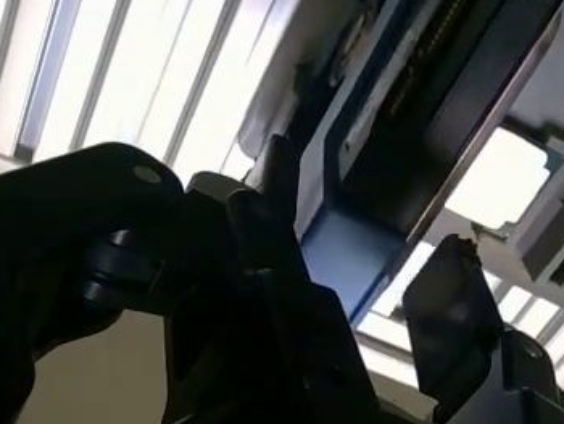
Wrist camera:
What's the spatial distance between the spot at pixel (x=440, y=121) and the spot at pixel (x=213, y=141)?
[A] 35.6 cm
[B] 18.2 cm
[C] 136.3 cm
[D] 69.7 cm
[B] 18.2 cm
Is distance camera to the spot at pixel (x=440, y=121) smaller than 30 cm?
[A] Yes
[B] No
[A] Yes
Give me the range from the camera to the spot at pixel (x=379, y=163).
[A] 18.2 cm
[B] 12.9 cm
[B] 12.9 cm
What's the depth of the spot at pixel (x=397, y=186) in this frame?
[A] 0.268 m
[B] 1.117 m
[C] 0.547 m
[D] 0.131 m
[D] 0.131 m
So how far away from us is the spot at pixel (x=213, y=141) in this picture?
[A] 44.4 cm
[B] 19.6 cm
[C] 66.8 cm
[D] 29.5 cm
[D] 29.5 cm
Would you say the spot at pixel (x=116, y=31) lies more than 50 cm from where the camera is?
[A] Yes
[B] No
[B] No
